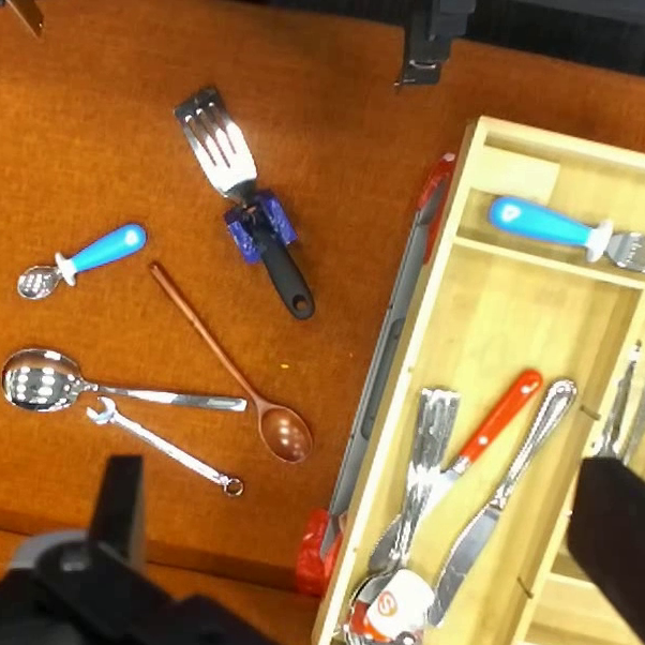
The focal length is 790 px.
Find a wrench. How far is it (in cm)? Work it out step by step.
Position in the image: (105, 416)
Edges: (102, 410), (243, 486)
Size in pixels = √((243 − 102)² + (486 − 410)²) = 160 px
Physical size ≈ 15.8 cm
Distance from the camera = focal length × physical size / size in pixels = 790 × 15.8 / 160 = 78.0 cm
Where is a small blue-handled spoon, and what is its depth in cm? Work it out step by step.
Position in the image: (124, 242)
Edges: (17, 289), (145, 235)
Size in pixels = √((145 − 17)² + (289 − 235)²) = 139 px
Physical size ≈ 13.3 cm
Distance from the camera = focal length × physical size / size in pixels = 790 × 13.3 / 139 = 75.6 cm
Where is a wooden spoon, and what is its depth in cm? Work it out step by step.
Position in the image: (286, 435)
Edges: (150, 264), (305, 458)
Size in pixels = √((305 − 150)² + (458 − 264)²) = 248 px
Physical size ≈ 23.6 cm
Distance from the camera = focal length × physical size / size in pixels = 790 × 23.6 / 248 = 75.2 cm
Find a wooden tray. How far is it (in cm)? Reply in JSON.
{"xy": [520, 309], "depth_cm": 60.6}
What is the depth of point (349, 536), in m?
0.629
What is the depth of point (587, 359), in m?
0.610
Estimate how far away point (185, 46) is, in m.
0.693
